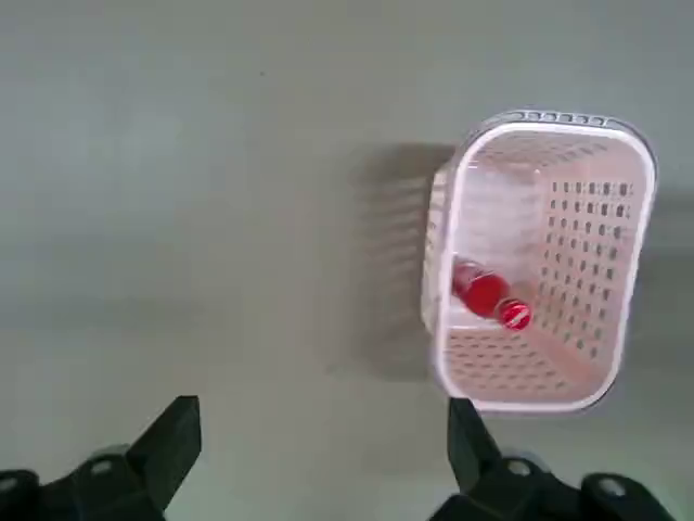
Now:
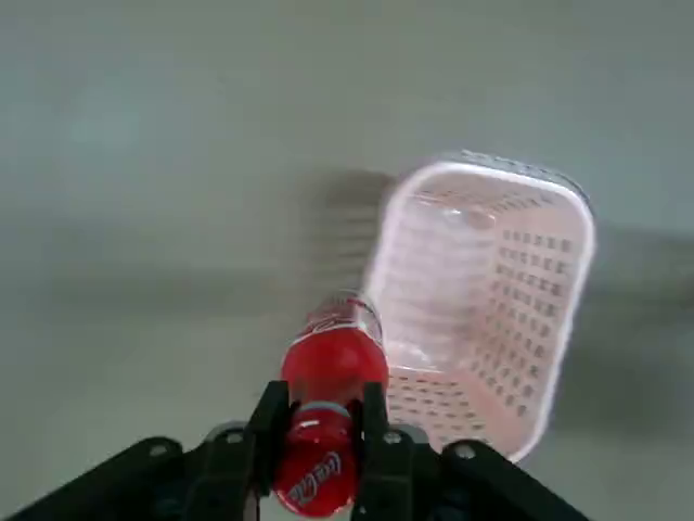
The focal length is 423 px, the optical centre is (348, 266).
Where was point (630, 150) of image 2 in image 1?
[674, 83]
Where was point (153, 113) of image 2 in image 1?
[202, 116]
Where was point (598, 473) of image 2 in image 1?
[666, 407]
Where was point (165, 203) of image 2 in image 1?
[224, 200]
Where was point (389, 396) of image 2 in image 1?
[461, 355]
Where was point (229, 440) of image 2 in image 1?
on the gripper
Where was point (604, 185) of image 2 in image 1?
[649, 123]
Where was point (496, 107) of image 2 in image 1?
[532, 62]
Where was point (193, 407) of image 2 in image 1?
[274, 388]
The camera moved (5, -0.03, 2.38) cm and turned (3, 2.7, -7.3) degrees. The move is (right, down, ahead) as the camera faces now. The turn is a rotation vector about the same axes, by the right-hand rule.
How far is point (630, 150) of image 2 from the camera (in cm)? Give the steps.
Same point in image 1: (674, 83)
Lens distortion: small
Without the rotation = (674, 83) rotated by (-3, -2.7, 7.3) degrees = (656, 154)
Parallax in x = 656 - 630 = 26 px
Pixels from centre = 656 - 348 = 308 px
Depth = (focal length * move right - pixels from centre * move ahead) / parallax = (423 * 5 - 308 * 2.38) / 26 = (2115 - 733.04) / 26 = 1381.96 / 26 = 53.2 cm
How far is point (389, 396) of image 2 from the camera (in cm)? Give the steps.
Same point in image 1: (461, 355)
Lens distortion: small
Without the rotation = (461, 355) rotated by (-3, -2.7, 7.3) degrees = (428, 390)
Parallax in x = 428 - 389 = 39 px
Pixels from centre = 428 - 348 = 80 px
Depth = (focal length * move right - pixels from centre * move ahead) / parallax = (423 * 5 - 80 * 2.38) / 39 = (2115 - 190.4) / 39 = 1924.6 / 39 = 49.3 cm
